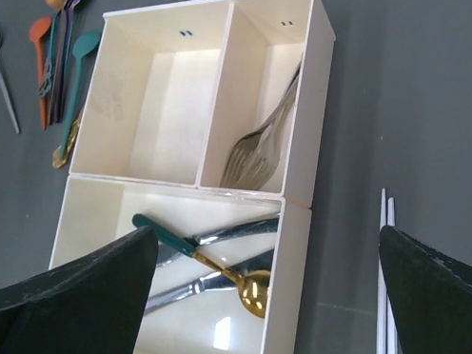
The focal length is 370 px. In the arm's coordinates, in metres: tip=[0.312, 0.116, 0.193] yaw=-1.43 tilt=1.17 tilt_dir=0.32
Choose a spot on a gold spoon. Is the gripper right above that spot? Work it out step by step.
Gold spoon: at (252, 285)
Where the gripper would land: (353, 259)
Gap right in the image ≈ -0.086 m
Gap up in the image ≈ -0.021 m
Image right, in the arm's axes = (cos(yaw), sin(yaw)) = (cos(-1.43), sin(-1.43)) = (0.140, -0.990)
Image up, in the arm's axes = (-sin(yaw), cos(yaw)) = (0.990, 0.140)
Move = gap right × image right + gap up × image up = -0.086 × (0.140, -0.990) + (-0.021) × (0.990, 0.140) = (-0.033, 0.082) m
New position = tip + move = (0.312, 0.116) + (-0.033, 0.082) = (0.279, 0.198) m
Distance to move = √((-0.033)² + 0.082²) = 0.088 m
Lined up (within 0.02 m)? 0.088 ≥ 0.02, so no
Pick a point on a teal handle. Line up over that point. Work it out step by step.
Teal handle: at (169, 236)
Where the gripper would land: (353, 259)
Gap right in the image ≈ -0.173 m
Gap up in the image ≈ 0.024 m
Image right, in the arm's axes = (cos(yaw), sin(yaw)) = (cos(-1.43), sin(-1.43)) = (0.140, -0.990)
Image up, in the arm's axes = (-sin(yaw), cos(yaw)) = (0.990, 0.140)
Move = gap right × image right + gap up × image up = -0.173 × (0.140, -0.990) + 0.024 × (0.990, 0.140) = (0.000, 0.175) m
New position = tip + move = (0.312, 0.116) + (0.000, 0.175) = (0.312, 0.291) m
Distance to move = √(0.000² + 0.175²) = 0.175 m
Lined up already (within 0.02 m)? 0.175 ≥ 0.02, so no
